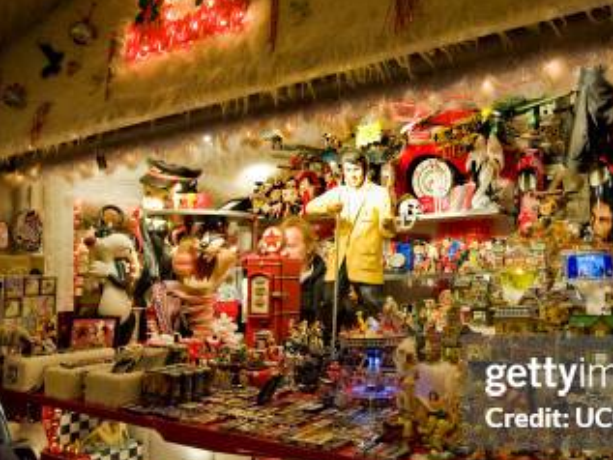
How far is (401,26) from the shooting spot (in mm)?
1850

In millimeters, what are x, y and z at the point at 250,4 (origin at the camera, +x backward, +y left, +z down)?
(-2330, 219, -920)

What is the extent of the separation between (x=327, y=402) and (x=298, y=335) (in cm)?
56

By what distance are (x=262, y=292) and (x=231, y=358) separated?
3.09 feet

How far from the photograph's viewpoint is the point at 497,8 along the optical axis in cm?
164

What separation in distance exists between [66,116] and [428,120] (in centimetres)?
223

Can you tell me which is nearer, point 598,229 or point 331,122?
point 331,122

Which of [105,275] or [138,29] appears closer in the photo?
[138,29]

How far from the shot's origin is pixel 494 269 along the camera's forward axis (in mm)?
2185

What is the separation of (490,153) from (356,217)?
3.25 feet

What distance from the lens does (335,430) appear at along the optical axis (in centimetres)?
170

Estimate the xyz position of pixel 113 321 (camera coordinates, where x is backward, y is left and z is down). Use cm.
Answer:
(-323, 110, 54)

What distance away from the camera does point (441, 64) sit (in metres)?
1.87

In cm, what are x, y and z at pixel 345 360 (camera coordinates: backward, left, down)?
(-222, -17, 54)

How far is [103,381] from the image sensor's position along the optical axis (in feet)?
7.36

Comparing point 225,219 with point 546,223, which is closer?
point 546,223

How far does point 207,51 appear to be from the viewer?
2462mm

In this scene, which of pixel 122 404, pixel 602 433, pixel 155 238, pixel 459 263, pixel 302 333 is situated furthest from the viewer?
pixel 155 238

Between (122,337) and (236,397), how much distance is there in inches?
59.0

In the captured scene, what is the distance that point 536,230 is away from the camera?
263 centimetres

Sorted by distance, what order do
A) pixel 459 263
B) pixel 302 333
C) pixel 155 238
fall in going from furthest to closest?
pixel 155 238, pixel 459 263, pixel 302 333

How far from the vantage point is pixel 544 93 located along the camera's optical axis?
10.5 feet

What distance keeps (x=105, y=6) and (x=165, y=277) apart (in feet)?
6.51
